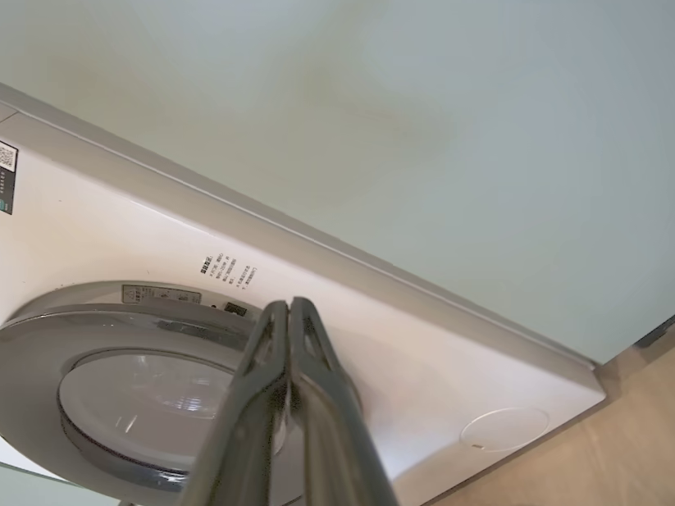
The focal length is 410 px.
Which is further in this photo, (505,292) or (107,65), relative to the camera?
(505,292)

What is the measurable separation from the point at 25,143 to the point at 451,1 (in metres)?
0.313

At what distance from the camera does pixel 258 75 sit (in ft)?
0.875

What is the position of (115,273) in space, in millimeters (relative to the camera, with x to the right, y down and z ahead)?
(-205, 20, 348)

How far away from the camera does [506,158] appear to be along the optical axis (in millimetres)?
325

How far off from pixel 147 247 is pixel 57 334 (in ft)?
0.446

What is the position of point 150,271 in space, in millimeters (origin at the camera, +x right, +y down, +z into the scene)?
(-171, 19, 350)

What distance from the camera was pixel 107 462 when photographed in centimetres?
55.4

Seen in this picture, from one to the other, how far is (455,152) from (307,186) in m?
0.116

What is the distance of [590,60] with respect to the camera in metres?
0.286

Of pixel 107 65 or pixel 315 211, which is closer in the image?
pixel 107 65

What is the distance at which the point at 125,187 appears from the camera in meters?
0.298

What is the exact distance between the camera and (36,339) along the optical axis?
36.0cm

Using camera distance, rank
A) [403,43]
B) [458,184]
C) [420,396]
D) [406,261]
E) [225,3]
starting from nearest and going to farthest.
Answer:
1. [225,3]
2. [403,43]
3. [458,184]
4. [406,261]
5. [420,396]

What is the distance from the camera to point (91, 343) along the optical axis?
0.366 m

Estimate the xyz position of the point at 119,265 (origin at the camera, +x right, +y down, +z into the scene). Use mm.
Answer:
(-198, 12, 343)

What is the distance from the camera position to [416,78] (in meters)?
0.280

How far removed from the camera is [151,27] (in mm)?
242

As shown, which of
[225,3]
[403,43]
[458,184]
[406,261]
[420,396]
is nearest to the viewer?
[225,3]

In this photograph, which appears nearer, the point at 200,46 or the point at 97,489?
the point at 200,46

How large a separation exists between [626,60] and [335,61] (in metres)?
0.199

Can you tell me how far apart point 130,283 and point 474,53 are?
328mm

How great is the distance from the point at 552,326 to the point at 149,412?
1.661 feet
